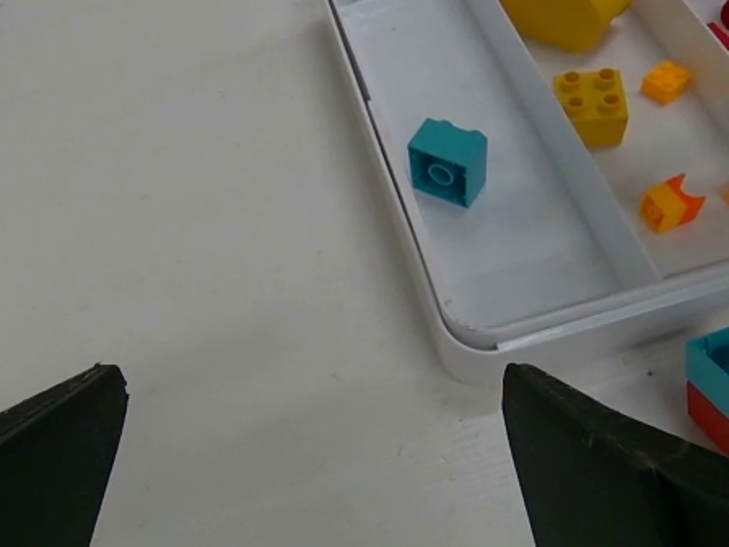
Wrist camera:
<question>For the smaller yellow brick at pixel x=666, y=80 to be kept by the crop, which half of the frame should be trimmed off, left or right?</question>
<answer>Left</answer>
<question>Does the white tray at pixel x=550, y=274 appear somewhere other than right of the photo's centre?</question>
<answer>No</answer>
